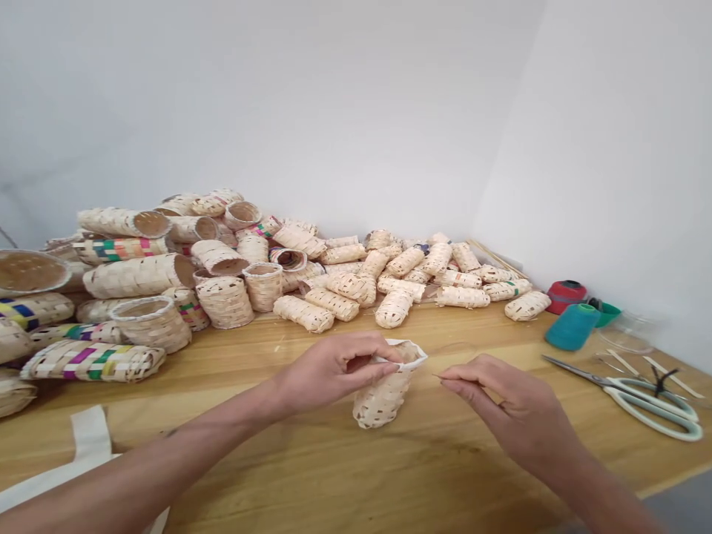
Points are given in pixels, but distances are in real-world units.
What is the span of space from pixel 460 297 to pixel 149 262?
0.561 m

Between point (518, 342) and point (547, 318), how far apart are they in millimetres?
152

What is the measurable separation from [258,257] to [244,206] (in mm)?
184

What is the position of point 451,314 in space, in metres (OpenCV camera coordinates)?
(0.205, 0.137, 0.479)

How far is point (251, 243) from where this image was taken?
534 mm

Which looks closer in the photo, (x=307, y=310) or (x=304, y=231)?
(x=307, y=310)

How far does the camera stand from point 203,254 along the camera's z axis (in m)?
0.450

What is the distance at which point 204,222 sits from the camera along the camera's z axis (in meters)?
0.537

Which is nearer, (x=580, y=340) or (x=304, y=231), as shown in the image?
(x=580, y=340)

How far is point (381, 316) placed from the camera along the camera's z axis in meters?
0.418

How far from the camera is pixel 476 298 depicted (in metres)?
0.473

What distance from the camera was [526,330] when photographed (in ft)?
1.388

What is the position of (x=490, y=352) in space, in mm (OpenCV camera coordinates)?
(226, 191, 365)

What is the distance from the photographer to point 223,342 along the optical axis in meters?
0.408

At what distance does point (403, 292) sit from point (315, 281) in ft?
0.637

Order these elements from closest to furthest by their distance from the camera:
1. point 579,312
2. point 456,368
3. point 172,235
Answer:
point 456,368 < point 579,312 < point 172,235

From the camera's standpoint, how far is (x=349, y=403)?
26.8 centimetres

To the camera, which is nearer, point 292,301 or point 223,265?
point 292,301

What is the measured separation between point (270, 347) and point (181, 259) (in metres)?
0.256

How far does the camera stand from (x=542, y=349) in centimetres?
37.0

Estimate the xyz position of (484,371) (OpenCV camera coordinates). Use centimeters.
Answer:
(10.7, 11.6, 18.2)

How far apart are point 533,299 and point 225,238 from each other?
701mm

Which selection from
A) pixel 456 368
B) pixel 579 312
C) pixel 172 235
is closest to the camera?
pixel 456 368
